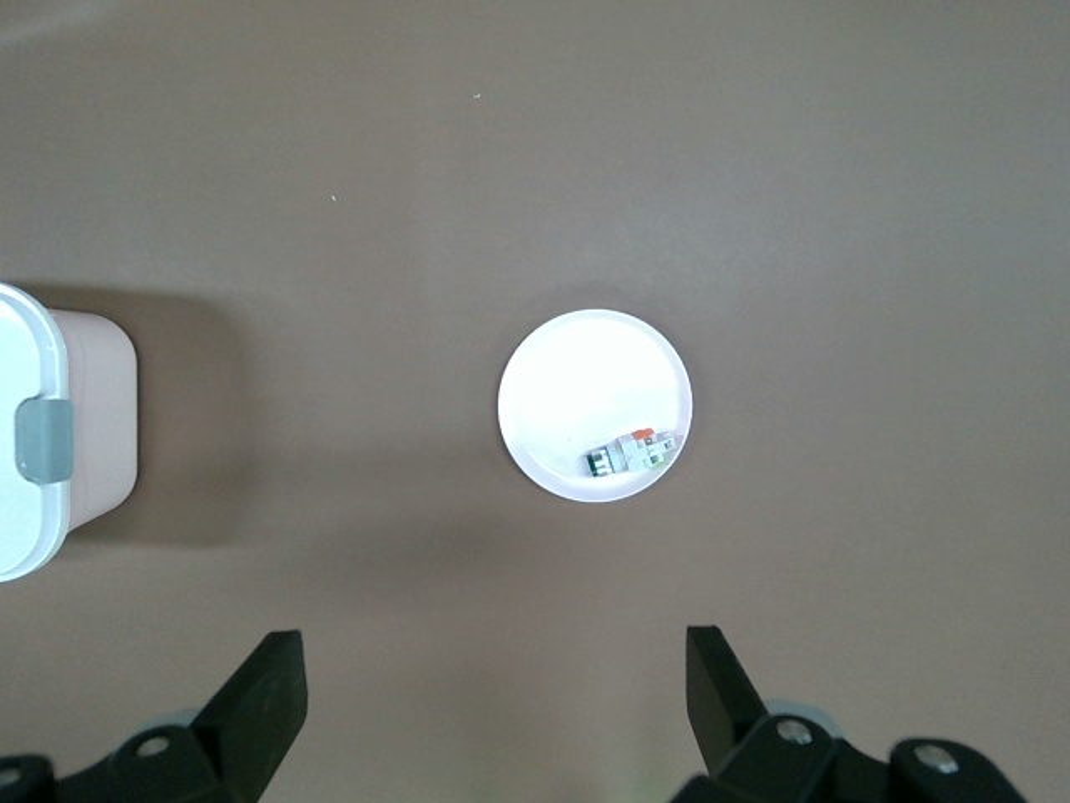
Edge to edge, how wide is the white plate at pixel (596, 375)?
18.4cm
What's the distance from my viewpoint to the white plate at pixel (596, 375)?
62.4cm
